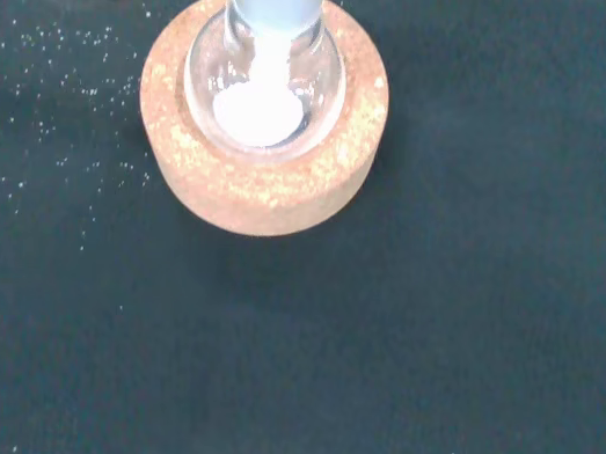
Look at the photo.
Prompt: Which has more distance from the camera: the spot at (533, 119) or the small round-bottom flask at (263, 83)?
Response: The spot at (533, 119), by depth.

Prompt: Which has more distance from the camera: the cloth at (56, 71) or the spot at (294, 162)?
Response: The cloth at (56, 71), by depth.

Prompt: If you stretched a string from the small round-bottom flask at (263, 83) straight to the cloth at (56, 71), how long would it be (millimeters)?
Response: The distance is about 91 mm.

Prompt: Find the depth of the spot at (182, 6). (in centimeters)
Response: 26.6 cm or so.

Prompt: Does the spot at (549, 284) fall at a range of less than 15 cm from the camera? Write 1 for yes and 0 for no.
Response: 0

